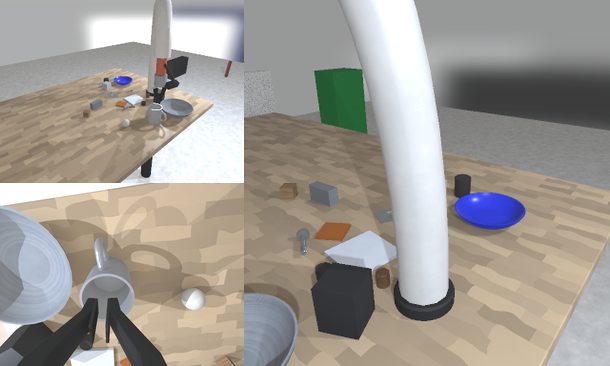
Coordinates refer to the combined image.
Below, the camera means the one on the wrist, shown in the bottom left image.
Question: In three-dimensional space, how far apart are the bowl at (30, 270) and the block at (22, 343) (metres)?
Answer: 0.121

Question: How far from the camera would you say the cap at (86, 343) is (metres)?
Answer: 0.279

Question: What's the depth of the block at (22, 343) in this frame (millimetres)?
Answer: 224

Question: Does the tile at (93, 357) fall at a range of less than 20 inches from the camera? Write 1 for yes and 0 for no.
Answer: 1

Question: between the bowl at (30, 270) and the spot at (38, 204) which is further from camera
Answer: bowl at (30, 270)

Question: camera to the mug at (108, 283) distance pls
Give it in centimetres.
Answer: 24.7

